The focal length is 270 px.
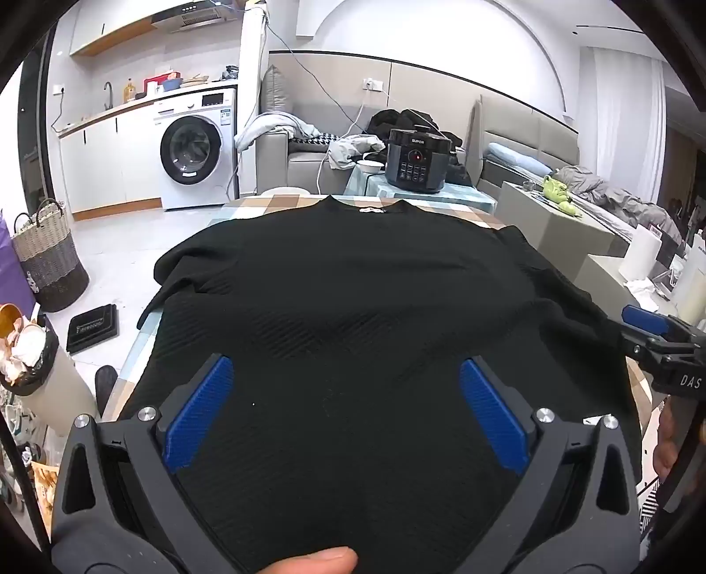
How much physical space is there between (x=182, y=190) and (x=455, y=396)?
2.585m

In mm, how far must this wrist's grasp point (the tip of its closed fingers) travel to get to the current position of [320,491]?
139

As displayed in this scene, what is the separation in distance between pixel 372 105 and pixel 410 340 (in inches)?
105.23

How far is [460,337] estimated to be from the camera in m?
0.338

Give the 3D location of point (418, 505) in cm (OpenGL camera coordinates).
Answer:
(6.0, -18.3, -16.0)

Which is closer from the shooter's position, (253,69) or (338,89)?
(253,69)

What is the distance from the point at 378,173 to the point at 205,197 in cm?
155.2

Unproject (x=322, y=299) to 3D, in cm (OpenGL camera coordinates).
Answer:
(-3.2, -2.6, -38.4)

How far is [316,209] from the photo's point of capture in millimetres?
675

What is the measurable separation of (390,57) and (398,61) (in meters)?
0.093

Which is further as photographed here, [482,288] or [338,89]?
[338,89]

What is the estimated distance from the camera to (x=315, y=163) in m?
1.875

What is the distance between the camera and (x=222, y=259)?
44.4 centimetres

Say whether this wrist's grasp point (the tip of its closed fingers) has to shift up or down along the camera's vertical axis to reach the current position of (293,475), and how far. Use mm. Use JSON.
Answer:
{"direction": "down", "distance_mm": 123}

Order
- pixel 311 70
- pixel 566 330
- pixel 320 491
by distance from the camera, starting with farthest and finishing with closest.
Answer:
pixel 311 70
pixel 566 330
pixel 320 491

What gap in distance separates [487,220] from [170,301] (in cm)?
88.6

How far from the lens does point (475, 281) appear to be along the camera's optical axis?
18.32 inches

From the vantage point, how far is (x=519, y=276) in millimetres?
505

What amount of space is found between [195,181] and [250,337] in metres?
2.212

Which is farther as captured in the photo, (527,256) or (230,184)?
(230,184)

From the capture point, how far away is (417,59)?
6.902 ft

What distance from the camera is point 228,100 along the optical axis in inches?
68.39

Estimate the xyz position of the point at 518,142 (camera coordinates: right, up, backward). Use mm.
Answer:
(2135, 1710, -2533)

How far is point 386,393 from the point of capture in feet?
0.877

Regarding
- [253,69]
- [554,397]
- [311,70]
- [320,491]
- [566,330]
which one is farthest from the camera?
[311,70]

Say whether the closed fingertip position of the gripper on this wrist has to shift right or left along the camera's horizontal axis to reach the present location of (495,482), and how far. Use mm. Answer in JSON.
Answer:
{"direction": "right", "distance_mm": 137}

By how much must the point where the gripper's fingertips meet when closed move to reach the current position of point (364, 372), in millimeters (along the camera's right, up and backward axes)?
(22, -66, -156)
